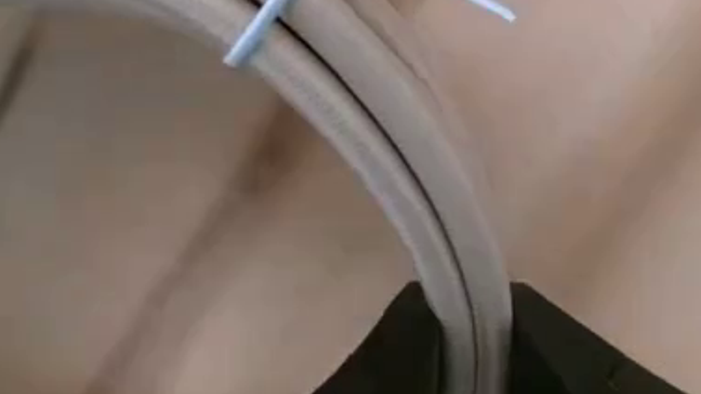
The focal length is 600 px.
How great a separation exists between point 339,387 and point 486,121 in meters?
0.058

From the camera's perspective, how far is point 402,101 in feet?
0.268

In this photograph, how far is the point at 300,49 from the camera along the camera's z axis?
0.262 feet

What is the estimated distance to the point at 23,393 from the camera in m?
0.118

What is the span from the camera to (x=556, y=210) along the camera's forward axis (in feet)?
0.376

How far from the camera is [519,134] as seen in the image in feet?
0.357

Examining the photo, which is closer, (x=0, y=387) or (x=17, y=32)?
(x=17, y=32)

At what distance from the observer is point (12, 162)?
0.326 ft

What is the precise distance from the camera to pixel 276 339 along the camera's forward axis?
11.7 centimetres

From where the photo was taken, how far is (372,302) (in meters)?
0.114

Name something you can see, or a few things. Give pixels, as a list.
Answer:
- white twist tie [270, 13]

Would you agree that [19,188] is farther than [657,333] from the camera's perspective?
No

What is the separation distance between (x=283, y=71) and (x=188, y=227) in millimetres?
41

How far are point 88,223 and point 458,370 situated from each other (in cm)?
6.6

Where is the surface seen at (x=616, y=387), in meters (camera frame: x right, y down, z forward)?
(0.030, 0.021, 0.064)

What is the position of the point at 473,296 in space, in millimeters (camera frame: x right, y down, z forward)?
(18, 15, 88)

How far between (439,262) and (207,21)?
4.5cm
